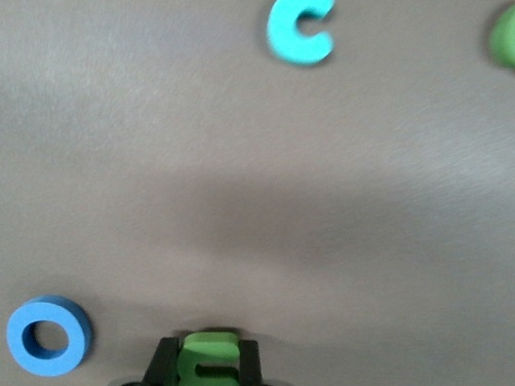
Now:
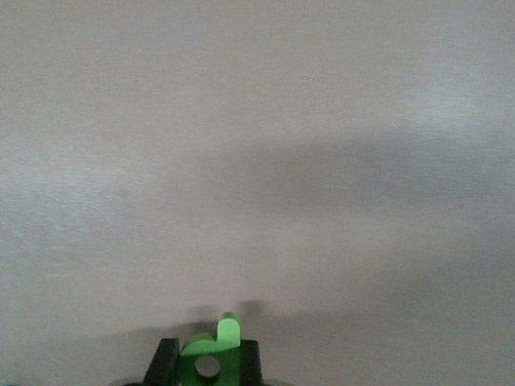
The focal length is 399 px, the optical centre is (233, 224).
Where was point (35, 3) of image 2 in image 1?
out of view
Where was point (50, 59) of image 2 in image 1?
out of view
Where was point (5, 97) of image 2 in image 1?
out of view
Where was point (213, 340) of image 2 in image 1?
moved
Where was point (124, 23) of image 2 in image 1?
out of view
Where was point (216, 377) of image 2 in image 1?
moved
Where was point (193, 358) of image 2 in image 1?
moved
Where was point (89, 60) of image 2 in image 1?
out of view
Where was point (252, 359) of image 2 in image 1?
on the gripper
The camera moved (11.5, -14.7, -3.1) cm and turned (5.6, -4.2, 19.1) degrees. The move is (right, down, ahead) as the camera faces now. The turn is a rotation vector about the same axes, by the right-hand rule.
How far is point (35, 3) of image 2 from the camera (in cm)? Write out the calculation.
In image 1: out of view, so can't triangulate
Depth by eye ≈ 16.0 cm
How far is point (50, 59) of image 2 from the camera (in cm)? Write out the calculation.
In image 1: out of view, so can't triangulate
Depth by eye ≈ 16.2 cm
